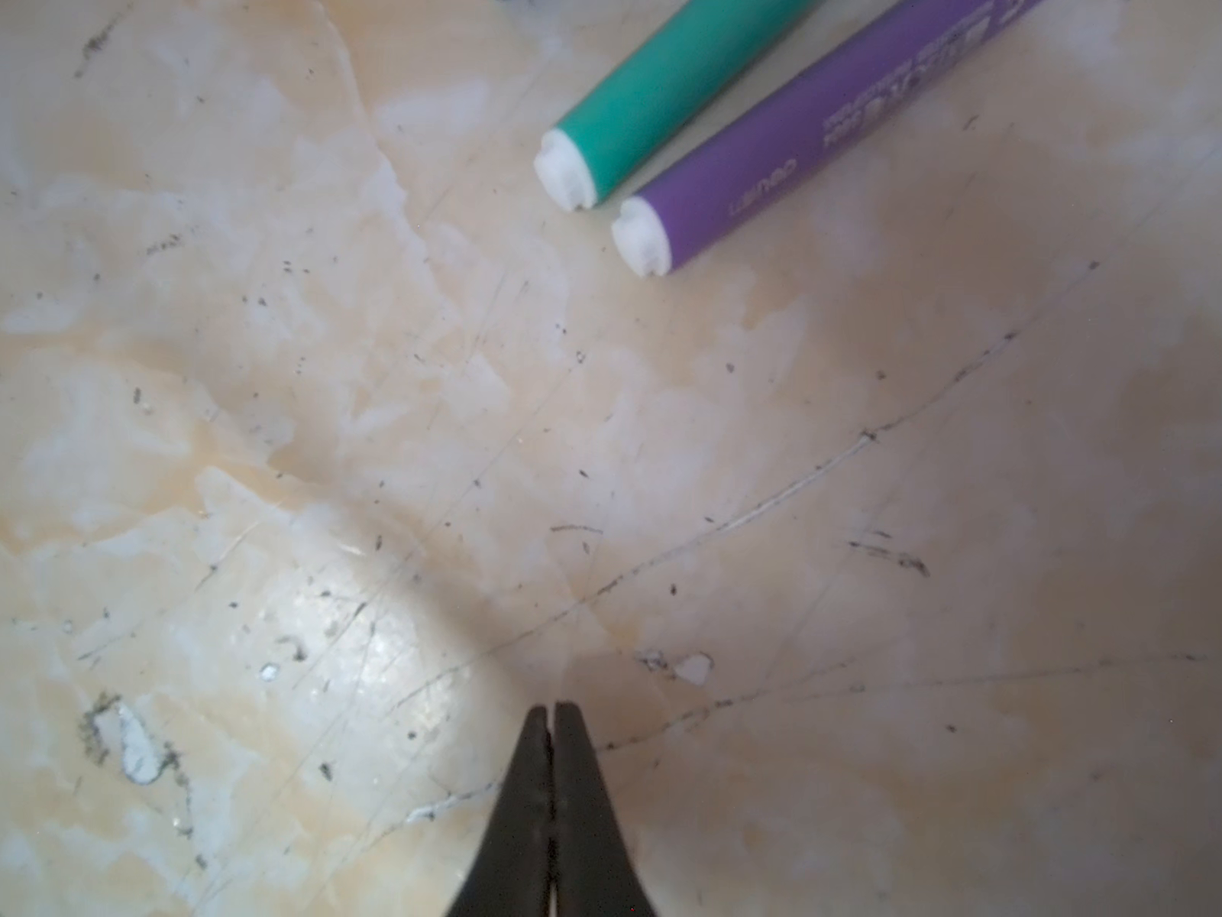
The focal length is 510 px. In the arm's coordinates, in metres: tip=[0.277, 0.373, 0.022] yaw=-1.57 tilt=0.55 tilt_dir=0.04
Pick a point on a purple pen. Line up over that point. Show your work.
Purple pen: pixel (835, 100)
Where the gripper would land: (557, 719)
Error right in the image ≈ 0.053 m
Error up in the image ≈ 0.114 m
Image right, in the arm's axes = (cos(yaw), sin(yaw)) = (cos(-1.57), sin(-1.57)) = (0.001, -1.000)
Image up, in the arm's axes = (-sin(yaw), cos(yaw)) = (1.000, 0.001)
Move = error right × image right + error up × image up = 0.053 × (0.001, -1.000) + 0.114 × (1.000, 0.001) = (0.114, -0.053) m
Goal = tip + move = (0.277, 0.373) + (0.114, -0.053) = (0.391, 0.320) m
Distance to move = √(0.114² + (-0.053)²) = 0.126 m
Lined up to begin with (within 0.02 m)? 0.126 ≥ 0.02, so no
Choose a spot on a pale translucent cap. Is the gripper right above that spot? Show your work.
Pale translucent cap: pixel (642, 240)
Where the gripper would land: (557, 719)
Error right in the image ≈ 0.015 m
Error up in the image ≈ 0.088 m
Image right, in the arm's axes = (cos(yaw), sin(yaw)) = (cos(-1.57), sin(-1.57)) = (0.001, -1.000)
Image up, in the arm's axes = (-sin(yaw), cos(yaw)) = (1.000, 0.001)
Move = error right × image right + error up × image up = 0.015 × (0.001, -1.000) + 0.088 × (1.000, 0.001) = (0.088, -0.015) m
Goal = tip + move = (0.277, 0.373) + (0.088, -0.015) = (0.365, 0.358) m
Distance to move = √(0.088² + (-0.015)²) = 0.089 m
Lined up (within 0.02 m)? 0.089 ≥ 0.02, so no
